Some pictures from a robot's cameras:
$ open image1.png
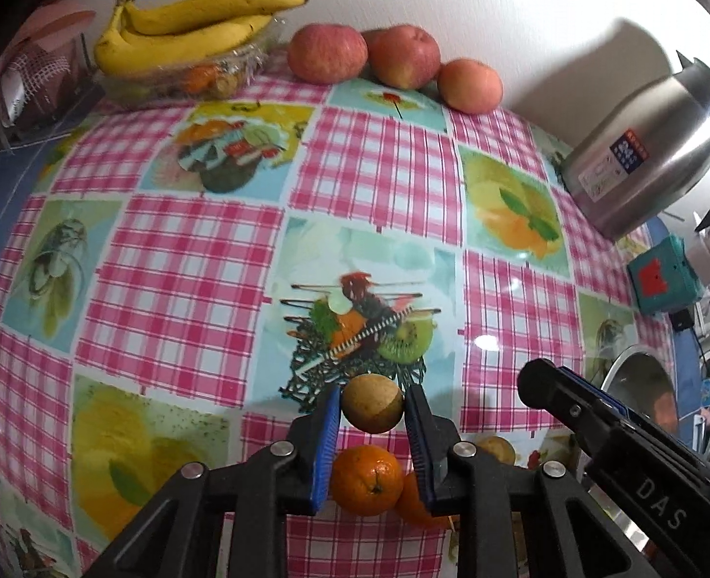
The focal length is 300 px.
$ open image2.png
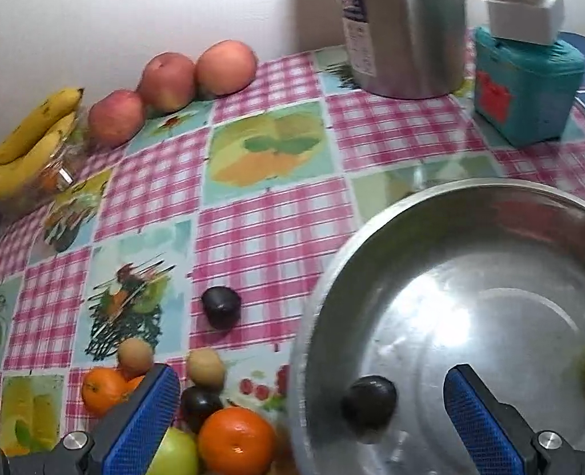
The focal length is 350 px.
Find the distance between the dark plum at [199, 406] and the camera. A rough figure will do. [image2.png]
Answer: The depth is 0.17 m.
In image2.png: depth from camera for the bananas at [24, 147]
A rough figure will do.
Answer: Somewhere near 0.38 m.
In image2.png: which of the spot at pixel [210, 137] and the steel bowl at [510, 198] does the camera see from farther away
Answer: The spot at pixel [210, 137].
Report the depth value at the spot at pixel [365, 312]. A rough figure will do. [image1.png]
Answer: 0.17 m or so.
